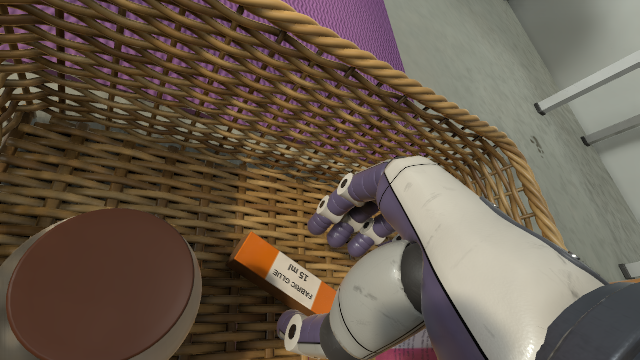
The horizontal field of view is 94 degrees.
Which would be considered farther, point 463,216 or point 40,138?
point 40,138

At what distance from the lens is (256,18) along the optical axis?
1.077 feet

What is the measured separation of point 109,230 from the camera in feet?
0.334

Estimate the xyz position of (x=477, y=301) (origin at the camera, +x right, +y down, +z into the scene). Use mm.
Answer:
(37, 28, 70)

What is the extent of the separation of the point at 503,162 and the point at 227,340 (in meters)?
0.256

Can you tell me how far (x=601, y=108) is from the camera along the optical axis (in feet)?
4.117

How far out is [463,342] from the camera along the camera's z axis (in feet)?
0.222

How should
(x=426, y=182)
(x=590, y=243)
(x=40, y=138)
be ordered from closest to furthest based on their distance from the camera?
(x=426, y=182), (x=40, y=138), (x=590, y=243)

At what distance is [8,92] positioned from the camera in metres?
0.151

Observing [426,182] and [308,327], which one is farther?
[308,327]

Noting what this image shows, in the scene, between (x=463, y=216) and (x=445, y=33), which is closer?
(x=463, y=216)

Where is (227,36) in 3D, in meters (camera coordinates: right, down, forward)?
(-0.046, -0.072, 0.149)

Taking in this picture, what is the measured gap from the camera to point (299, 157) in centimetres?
24.0

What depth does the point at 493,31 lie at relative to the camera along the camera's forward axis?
108.9cm

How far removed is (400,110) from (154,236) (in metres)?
0.166

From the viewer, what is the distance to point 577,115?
1.319m

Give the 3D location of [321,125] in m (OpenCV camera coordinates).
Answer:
(0.001, -0.039, 0.212)

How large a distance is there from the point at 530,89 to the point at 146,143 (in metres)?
1.207

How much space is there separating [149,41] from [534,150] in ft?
2.799

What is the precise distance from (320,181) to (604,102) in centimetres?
156.4

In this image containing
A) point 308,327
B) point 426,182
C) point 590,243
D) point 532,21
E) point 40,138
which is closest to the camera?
point 426,182

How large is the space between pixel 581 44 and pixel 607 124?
40.5 centimetres

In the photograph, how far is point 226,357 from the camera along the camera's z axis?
17.4cm
